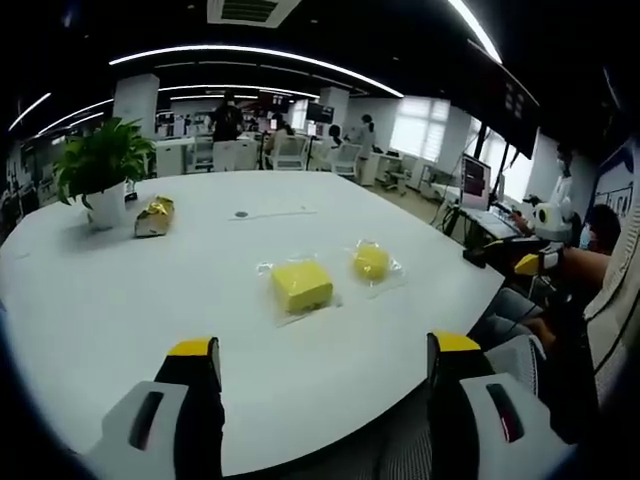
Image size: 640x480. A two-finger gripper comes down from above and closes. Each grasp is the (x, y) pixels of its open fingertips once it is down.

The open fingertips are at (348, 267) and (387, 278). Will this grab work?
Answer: Yes

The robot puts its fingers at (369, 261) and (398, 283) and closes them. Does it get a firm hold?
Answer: No

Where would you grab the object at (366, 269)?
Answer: [[351, 260], [389, 273]]

